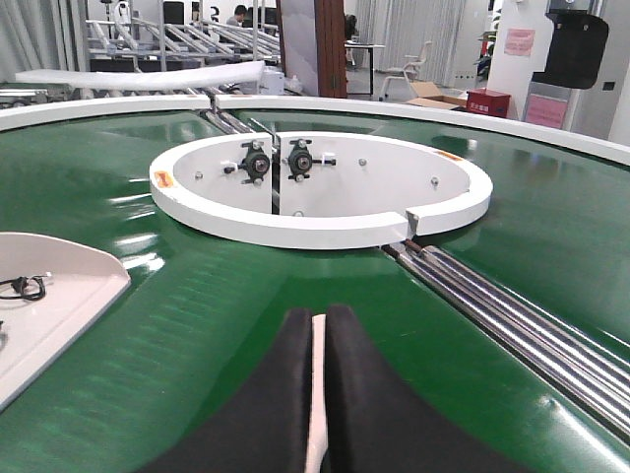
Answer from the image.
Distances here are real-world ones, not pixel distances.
A straight line from the spot at 20,140 to the spot at 289,190 would be 62 centimeters long.
A straight line from the spot at 605,365 to the spot at 474,360 would be 13 centimeters long.
A straight line from the spot at 560,286 to the spot at 599,186 would be 54 centimeters long.
From the viewpoint of this photo, the spot at 20,140 is 111 centimeters away.
